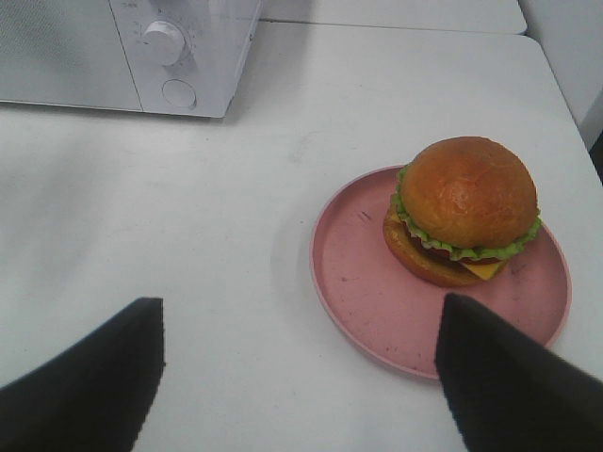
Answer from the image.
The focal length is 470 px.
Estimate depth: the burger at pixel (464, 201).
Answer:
345 mm.
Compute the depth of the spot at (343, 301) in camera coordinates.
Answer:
390 mm.
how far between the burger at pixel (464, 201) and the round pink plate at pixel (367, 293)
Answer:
111 mm.
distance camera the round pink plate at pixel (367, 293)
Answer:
396 mm.
